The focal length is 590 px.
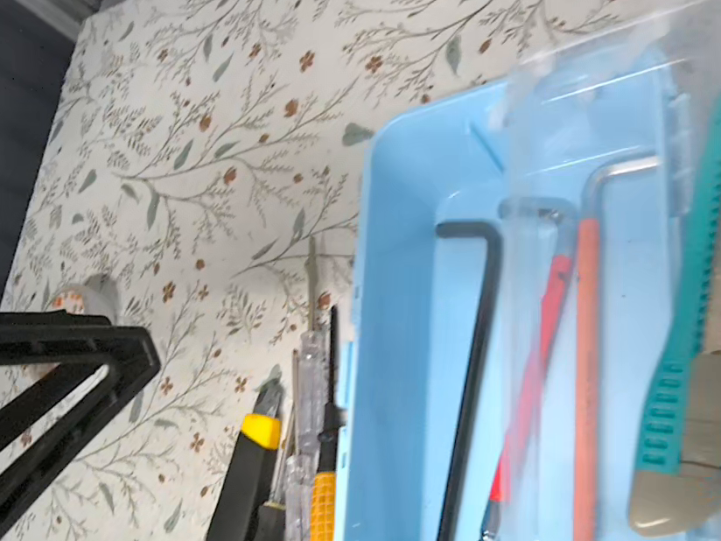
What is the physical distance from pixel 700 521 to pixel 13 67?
0.852 metres

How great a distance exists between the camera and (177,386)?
0.477 meters

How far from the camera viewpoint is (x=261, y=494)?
38.2 cm

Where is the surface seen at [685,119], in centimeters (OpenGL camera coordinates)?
(13.5, 5.8, -23.9)

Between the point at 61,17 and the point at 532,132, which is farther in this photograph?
the point at 61,17

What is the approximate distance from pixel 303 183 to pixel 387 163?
0.144m

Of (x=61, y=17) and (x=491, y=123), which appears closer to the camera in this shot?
(x=491, y=123)

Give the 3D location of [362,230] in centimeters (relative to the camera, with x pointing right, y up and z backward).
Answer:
(0.3, 1.8, -31.9)

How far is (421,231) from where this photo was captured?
0.361 m

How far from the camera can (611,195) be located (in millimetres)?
314

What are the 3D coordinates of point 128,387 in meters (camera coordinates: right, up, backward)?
(-0.072, -0.036, -0.194)

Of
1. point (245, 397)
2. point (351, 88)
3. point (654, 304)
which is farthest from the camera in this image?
point (351, 88)

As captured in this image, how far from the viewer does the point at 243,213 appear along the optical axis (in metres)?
0.500

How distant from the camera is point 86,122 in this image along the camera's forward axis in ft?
2.339

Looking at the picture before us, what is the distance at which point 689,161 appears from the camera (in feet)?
0.760

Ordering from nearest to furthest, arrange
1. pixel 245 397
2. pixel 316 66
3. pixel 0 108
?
pixel 245 397 → pixel 316 66 → pixel 0 108

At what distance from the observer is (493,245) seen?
345mm

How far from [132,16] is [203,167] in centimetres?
26.9

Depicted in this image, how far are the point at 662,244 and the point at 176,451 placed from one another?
0.366 meters

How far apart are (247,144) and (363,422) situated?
30.7 centimetres

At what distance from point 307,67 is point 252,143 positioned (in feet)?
0.239

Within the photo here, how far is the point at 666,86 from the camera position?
0.244 metres
